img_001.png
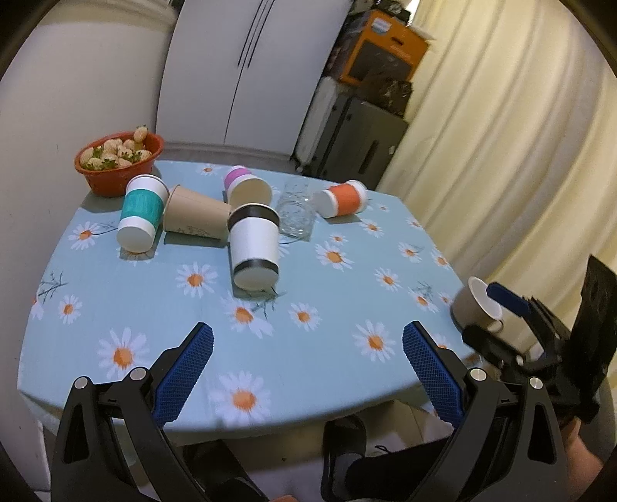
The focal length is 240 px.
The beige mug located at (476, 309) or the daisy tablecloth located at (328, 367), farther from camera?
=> beige mug
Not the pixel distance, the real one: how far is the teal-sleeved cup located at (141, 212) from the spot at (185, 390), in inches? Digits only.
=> 10.0
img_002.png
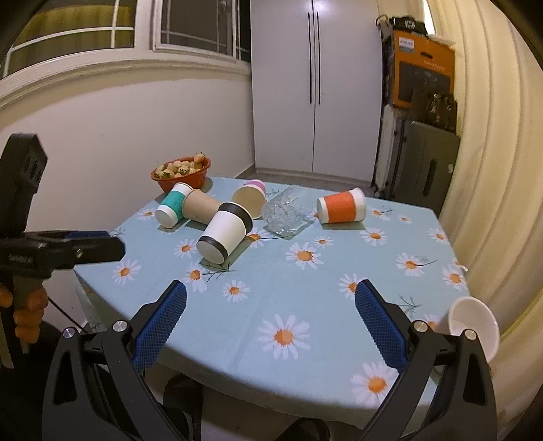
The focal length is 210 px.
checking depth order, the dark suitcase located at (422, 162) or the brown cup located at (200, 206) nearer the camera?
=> brown cup
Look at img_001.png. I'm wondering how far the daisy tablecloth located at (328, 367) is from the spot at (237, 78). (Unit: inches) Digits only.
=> 62.3
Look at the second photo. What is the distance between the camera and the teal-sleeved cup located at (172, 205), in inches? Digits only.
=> 16.4
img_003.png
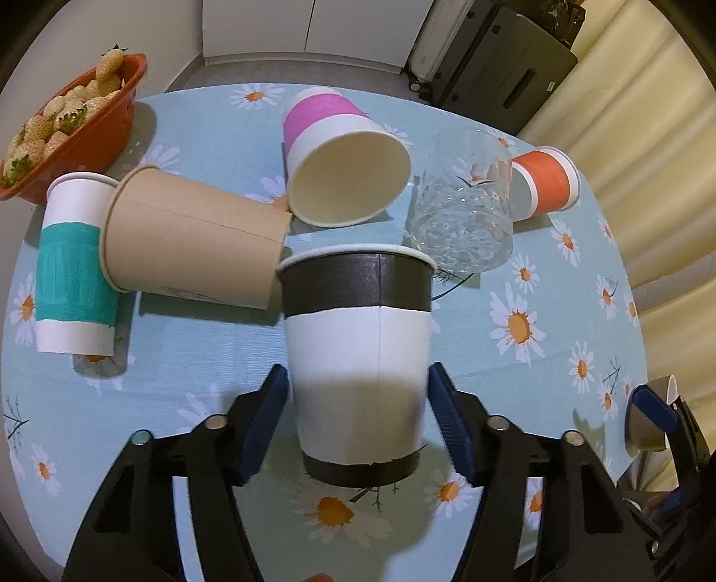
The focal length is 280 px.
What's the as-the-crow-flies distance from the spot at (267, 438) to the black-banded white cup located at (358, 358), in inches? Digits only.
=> 1.7
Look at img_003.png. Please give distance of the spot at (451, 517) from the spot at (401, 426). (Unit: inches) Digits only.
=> 4.5
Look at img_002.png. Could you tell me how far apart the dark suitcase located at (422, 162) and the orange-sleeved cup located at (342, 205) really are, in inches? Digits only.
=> 35.2
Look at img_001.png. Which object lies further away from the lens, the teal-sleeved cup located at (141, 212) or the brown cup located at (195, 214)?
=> brown cup
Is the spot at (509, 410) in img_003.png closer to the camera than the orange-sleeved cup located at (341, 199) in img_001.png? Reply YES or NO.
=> YES
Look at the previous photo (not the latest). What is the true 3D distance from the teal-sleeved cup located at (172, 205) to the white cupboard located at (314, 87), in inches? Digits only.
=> 56.0
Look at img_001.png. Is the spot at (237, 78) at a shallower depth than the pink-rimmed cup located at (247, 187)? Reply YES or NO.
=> NO
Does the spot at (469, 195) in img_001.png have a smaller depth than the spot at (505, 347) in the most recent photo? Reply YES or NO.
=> NO
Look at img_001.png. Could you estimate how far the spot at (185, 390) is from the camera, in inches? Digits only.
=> 3.0
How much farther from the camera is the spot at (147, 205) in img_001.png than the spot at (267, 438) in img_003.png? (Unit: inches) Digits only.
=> 6.6
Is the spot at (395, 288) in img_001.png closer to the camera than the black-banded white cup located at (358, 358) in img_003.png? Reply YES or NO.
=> NO
